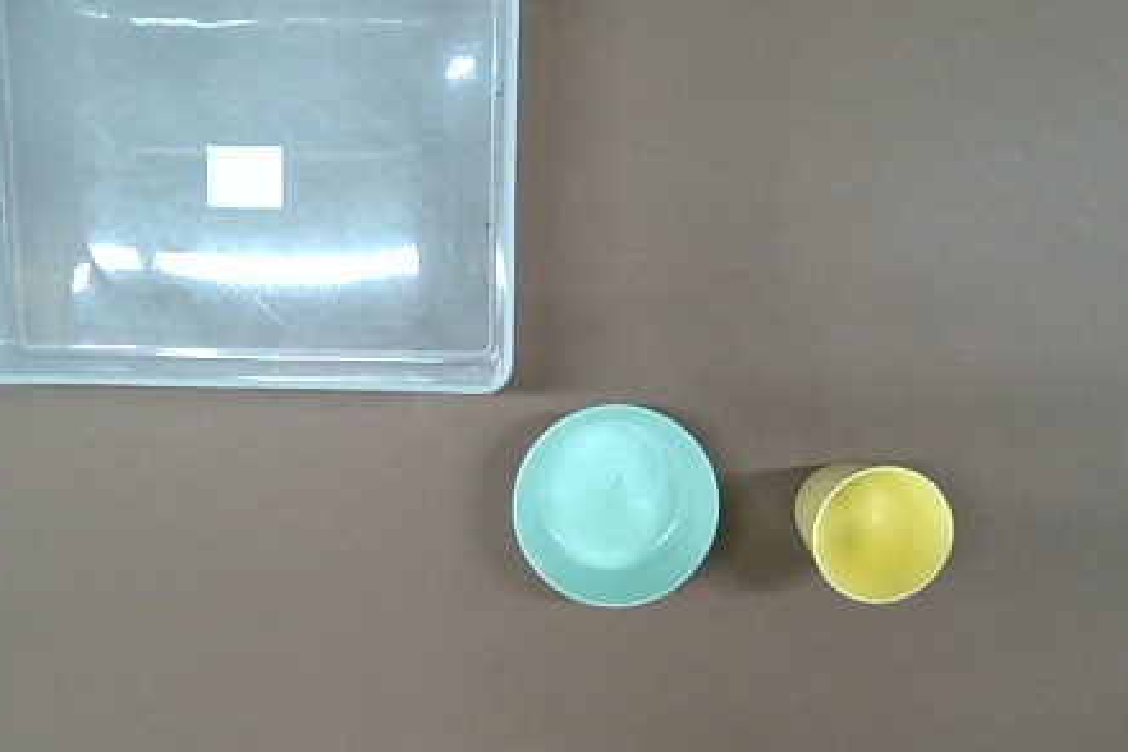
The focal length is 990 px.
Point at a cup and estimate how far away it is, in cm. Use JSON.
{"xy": [878, 525], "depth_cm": 57.1}
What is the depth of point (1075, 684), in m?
0.642
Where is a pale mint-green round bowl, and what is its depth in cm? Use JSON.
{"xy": [615, 505], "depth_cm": 62.2}
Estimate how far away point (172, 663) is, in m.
0.635
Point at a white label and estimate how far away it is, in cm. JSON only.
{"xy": [241, 172], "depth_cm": 58.7}
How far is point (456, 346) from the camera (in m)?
0.606
